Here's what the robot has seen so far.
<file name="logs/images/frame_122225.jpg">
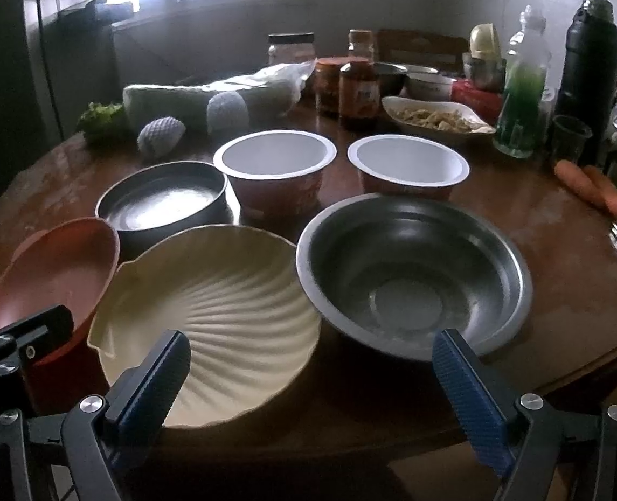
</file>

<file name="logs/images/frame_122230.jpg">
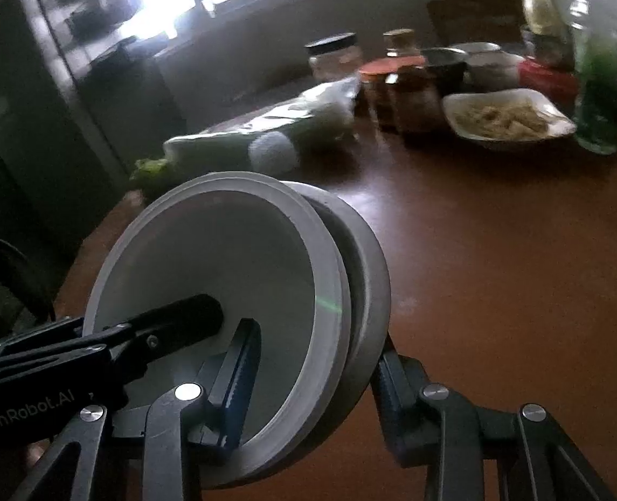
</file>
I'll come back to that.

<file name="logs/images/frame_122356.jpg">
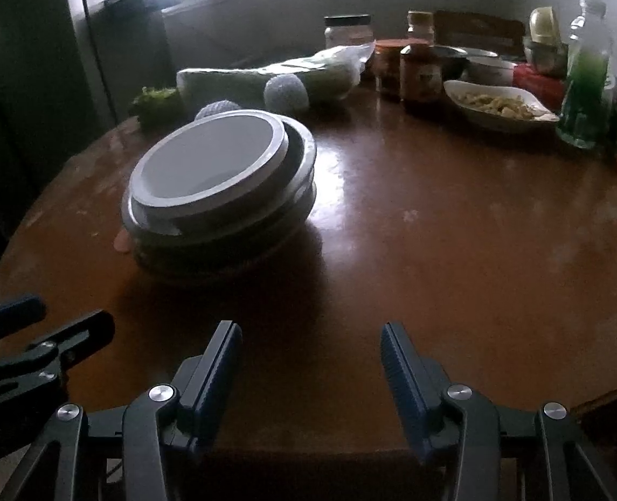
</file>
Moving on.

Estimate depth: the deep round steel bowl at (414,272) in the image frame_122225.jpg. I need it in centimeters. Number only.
23.6
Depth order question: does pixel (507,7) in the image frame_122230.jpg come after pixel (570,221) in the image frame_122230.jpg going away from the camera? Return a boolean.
true
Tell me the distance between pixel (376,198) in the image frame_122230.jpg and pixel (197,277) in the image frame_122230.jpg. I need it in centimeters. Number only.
25.4
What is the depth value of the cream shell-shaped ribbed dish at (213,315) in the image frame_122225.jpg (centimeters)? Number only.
20.6
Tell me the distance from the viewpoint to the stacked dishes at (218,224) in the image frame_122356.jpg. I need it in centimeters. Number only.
18.0
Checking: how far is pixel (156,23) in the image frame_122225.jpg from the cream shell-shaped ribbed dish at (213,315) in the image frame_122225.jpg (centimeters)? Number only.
149.2
